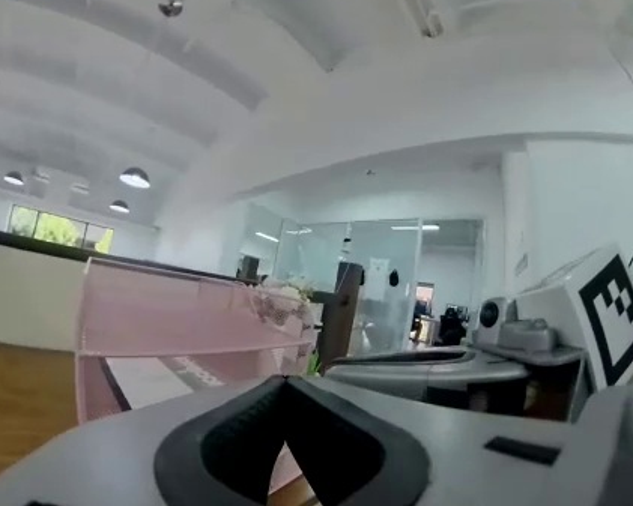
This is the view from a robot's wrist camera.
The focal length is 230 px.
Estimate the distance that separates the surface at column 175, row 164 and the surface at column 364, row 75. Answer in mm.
4281 mm
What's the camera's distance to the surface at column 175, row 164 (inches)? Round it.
169 in
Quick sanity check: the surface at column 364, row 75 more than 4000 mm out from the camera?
nope
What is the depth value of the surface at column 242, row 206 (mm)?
3517 mm
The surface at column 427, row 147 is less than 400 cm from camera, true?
yep
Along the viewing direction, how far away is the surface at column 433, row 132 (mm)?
1493 mm
